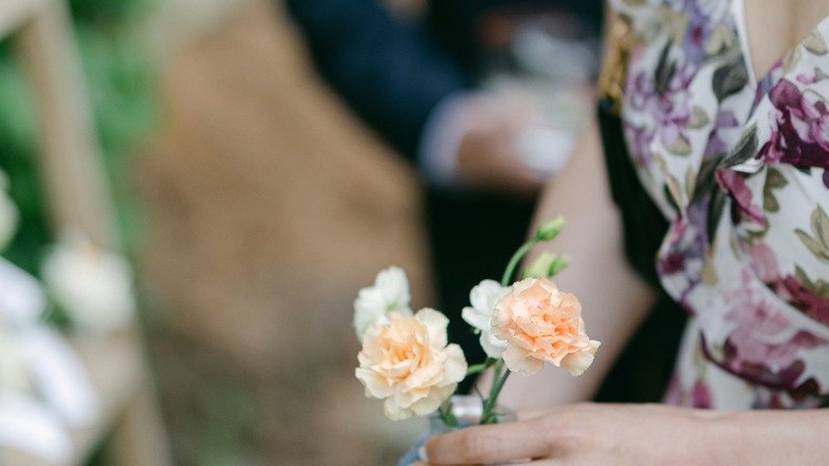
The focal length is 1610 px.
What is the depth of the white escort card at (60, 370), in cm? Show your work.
Opposite edges: (33, 325), (83, 426)
Actual span ≈ 12.7 cm
Span in the image = √((83 - 33)² + (426 - 325)²) = 113 px
Distance = focal length × actual span / span in the image = 1610 × 12.7 / 113 = 180.9 cm
